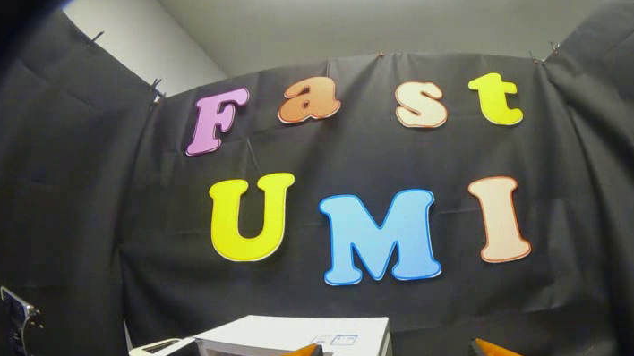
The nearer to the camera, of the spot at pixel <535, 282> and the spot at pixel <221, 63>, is the spot at pixel <535, 282>.
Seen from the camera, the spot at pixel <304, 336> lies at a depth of 50.4cm.
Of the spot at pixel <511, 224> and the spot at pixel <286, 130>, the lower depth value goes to the spot at pixel <511, 224>.
